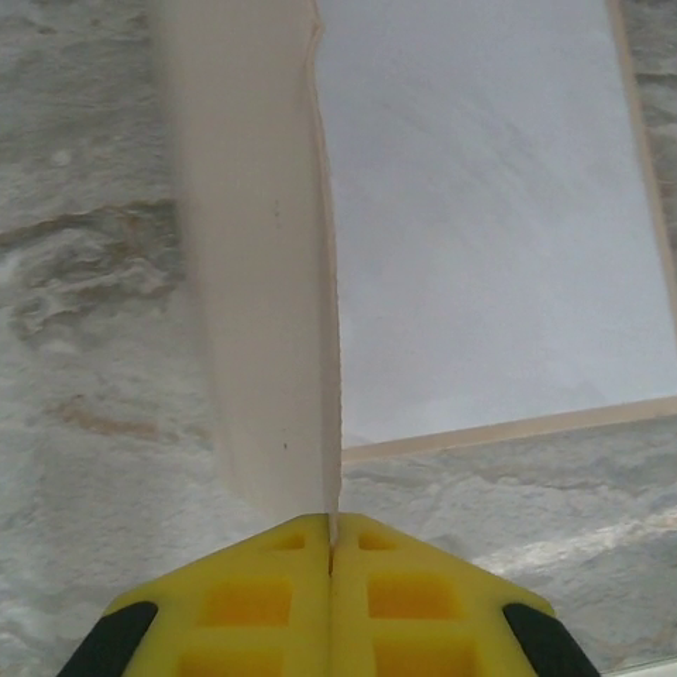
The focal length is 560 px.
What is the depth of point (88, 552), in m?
0.32
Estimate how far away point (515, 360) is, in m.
0.29
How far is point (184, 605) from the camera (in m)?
0.06
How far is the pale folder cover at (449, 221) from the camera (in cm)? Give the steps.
Actual span ≈ 25.2 cm
Endpoints: (190, 262), (654, 189)
Span in pixels = √((654 - 190)² + (262 - 189)²) = 470 px
Distance from the camera = focal length · actual span / span in pixels = 560 · 25.2 / 470 = 30.0 cm
